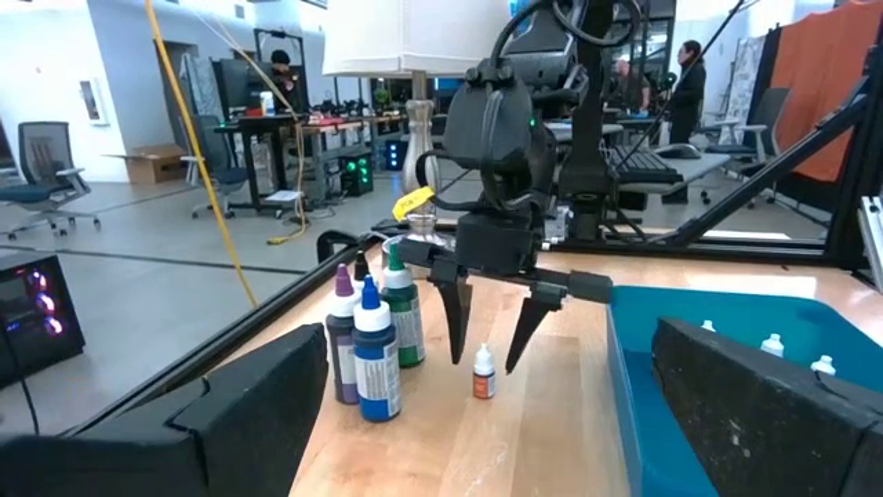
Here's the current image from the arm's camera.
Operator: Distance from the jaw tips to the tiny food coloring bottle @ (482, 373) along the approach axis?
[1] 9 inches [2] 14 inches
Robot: [1]
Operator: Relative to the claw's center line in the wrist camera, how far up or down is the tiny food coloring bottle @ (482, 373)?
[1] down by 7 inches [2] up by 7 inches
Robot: [1]
